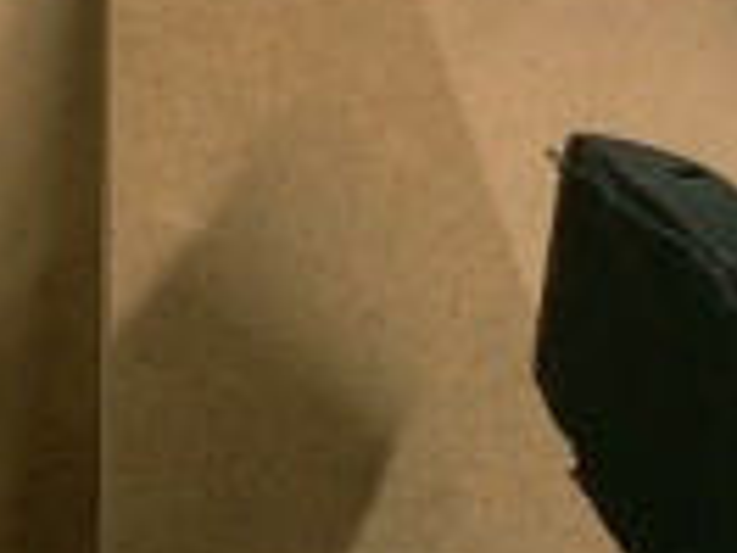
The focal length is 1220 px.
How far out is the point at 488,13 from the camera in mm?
186

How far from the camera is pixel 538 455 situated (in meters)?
0.11

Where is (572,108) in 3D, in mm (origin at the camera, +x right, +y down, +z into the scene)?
(29, -25, 189)

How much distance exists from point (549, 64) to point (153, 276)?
0.342 feet

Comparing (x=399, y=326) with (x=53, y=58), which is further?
(x=53, y=58)

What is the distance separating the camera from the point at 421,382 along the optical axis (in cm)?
10.8

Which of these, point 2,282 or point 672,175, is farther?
point 2,282

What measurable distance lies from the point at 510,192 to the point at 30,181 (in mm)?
70

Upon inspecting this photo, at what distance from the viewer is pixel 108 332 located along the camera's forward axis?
9.6 centimetres

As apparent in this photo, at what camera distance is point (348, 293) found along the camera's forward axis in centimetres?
11.3

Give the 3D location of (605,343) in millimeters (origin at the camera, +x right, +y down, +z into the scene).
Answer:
(17, 5, 98)

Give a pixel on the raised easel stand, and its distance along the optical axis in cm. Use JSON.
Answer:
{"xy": [270, 354], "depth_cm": 10.2}

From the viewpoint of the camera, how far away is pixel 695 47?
8.19 inches

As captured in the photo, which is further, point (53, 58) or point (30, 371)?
point (53, 58)

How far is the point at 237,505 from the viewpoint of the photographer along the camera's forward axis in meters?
0.09

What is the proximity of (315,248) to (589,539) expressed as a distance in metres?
0.03

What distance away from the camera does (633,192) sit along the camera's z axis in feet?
0.31
